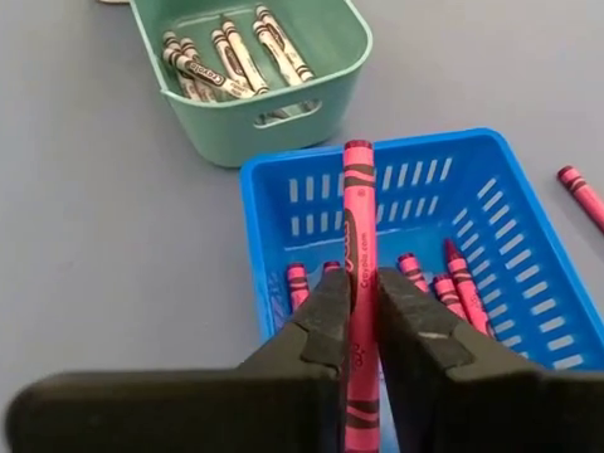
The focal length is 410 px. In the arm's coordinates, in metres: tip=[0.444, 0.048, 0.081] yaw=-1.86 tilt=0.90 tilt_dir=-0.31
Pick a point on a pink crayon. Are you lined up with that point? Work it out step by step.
Pink crayon: pixel (357, 220)
Where the gripper would land if lowered vertically: (342, 364)
Error right in the image ≈ -0.002 m
Error up in the image ≈ 0.013 m
Image right, in the arm's axes = (cos(yaw), sin(yaw)) = (cos(-1.86), sin(-1.86)) = (-0.285, -0.958)
Image up, in the arm's axes = (-sin(yaw), cos(yaw)) = (0.958, -0.285)
Move = error right × image right + error up × image up = -0.002 × (-0.285, -0.958) + 0.013 × (0.958, -0.285) = (0.013, -0.002) m
Target = tip + move = (0.444, 0.048) + (0.013, -0.002) = (0.457, 0.046) m
Distance to move = √(0.013² + (-0.002)²) = 0.013 m
Lined up (within 0.02 m)? 0.013 < 0.02, so yes
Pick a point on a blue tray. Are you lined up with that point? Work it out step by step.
Blue tray: pixel (526, 272)
Where the gripper would land if lowered vertically: (342, 364)
Error right in the image ≈ 0.073 m
Error up in the image ≈ 0.028 m
Image right, in the arm's axes = (cos(yaw), sin(yaw)) = (cos(-1.86), sin(-1.86)) = (-0.285, -0.958)
Image up, in the arm's axes = (-sin(yaw), cos(yaw)) = (0.958, -0.285)
Move = error right × image right + error up × image up = 0.073 × (-0.285, -0.958) + 0.028 × (0.958, -0.285) = (0.006, -0.078) m
Target = tip + move = (0.444, 0.048) + (0.006, -0.078) = (0.450, -0.030) m
Distance to move = √(0.006² + (-0.078)²) = 0.078 m
Lined up (within 0.02 m)? 0.078 ≥ 0.02, so no
